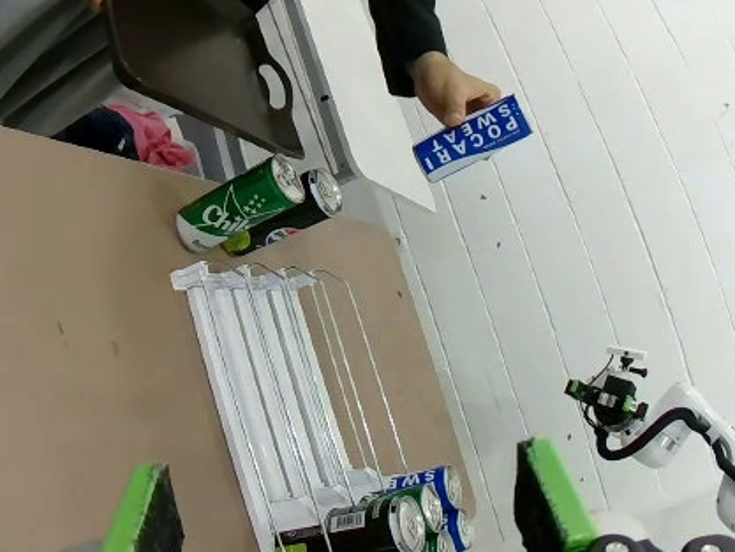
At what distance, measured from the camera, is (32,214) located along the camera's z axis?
0.453m

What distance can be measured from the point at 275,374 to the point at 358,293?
1.061 feet

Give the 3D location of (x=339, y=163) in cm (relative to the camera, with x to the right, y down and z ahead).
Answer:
(-5.7, -22.9, 128.8)

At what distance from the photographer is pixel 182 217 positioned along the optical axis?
61.9 centimetres

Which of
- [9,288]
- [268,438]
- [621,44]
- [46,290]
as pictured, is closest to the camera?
[9,288]

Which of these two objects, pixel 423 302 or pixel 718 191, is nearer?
pixel 718 191

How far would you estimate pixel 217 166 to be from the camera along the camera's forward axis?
8.119ft

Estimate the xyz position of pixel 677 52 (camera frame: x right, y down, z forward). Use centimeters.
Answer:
(107.2, -76.9, 194.0)

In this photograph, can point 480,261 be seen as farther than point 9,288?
Yes

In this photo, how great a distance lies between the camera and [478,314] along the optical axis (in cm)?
213.6

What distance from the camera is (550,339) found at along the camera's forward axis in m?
2.046

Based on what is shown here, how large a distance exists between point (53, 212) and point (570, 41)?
202.8cm

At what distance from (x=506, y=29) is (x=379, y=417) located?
5.683 ft

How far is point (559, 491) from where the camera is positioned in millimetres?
108

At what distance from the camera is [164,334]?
1.831ft

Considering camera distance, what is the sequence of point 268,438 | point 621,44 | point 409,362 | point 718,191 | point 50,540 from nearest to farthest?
point 50,540 → point 268,438 → point 409,362 → point 718,191 → point 621,44

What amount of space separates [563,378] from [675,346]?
389 millimetres

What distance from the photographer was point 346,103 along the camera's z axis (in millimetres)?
1345

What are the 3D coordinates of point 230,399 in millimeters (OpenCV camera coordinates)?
(-132, 119, 602)

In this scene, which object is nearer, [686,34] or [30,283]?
[30,283]

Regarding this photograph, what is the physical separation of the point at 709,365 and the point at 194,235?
179.6 cm

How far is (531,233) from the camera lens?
208.9 centimetres

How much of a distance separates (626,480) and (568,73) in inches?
54.82
